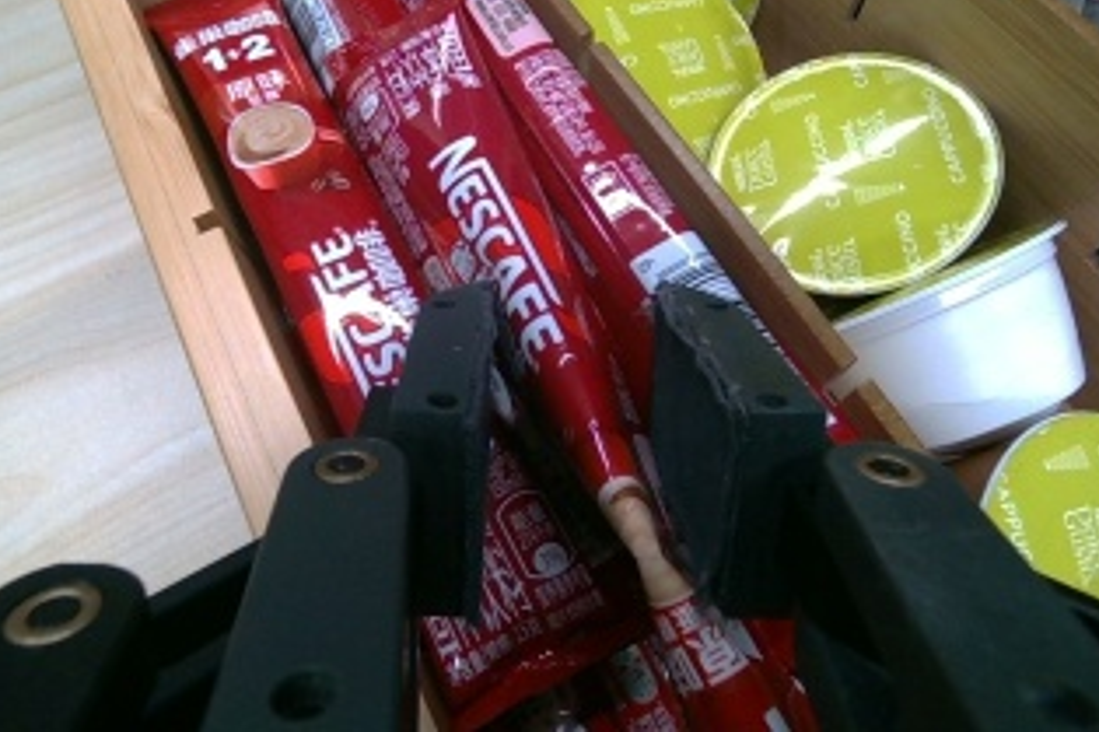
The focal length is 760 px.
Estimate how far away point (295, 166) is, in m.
0.130
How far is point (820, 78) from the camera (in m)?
0.156
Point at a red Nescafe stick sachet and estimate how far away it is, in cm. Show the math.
Position in the image: (323, 229)
Endpoints: (249, 219), (360, 166)
Span in the image = sqrt((360 - 249)^2 + (219 - 166)^2) = 123 px
Actual span ≈ 2.1 cm
Distance = focal length * actual span / span in the image = 760 * 2.1 / 123 = 13.0 cm
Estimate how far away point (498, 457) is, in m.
0.092
